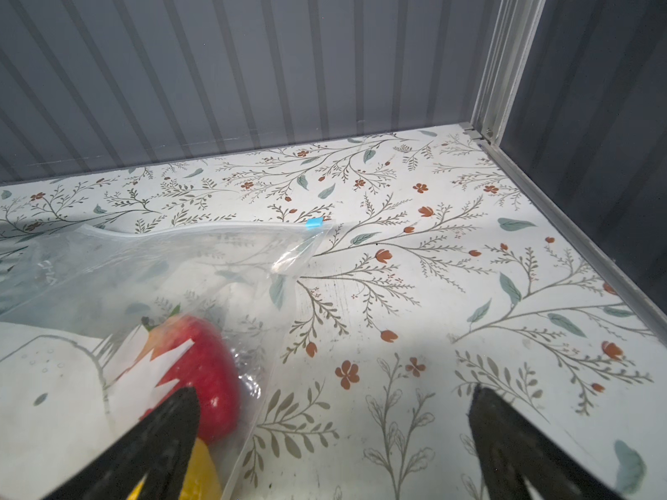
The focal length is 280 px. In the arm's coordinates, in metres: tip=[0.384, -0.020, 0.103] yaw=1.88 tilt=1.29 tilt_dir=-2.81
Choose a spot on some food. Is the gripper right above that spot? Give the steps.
Food: pixel (203, 370)
Where the gripper would land: (343, 469)
Error right in the picture ~ -0.076 m
Error up in the picture ~ 0.037 m
Picture right, in the arm's axes = (cos(yaw), sin(yaw)) = (cos(1.88), sin(1.88)) = (-0.304, 0.953)
Picture up, in the arm's axes = (-sin(yaw), cos(yaw)) = (-0.953, -0.304)
Move = error right * picture right + error up * picture up = -0.076 * (-0.304, 0.953) + 0.037 * (-0.953, -0.304) = (-0.012, -0.084) m
Goal = tip + move = (0.384, -0.020) + (-0.012, -0.084) = (0.372, -0.104) m
Distance to move = sqrt((-0.012)**2 + (-0.084)**2) = 0.085 m
Lined up (within 0.02 m)? 0.085 >= 0.02, so no
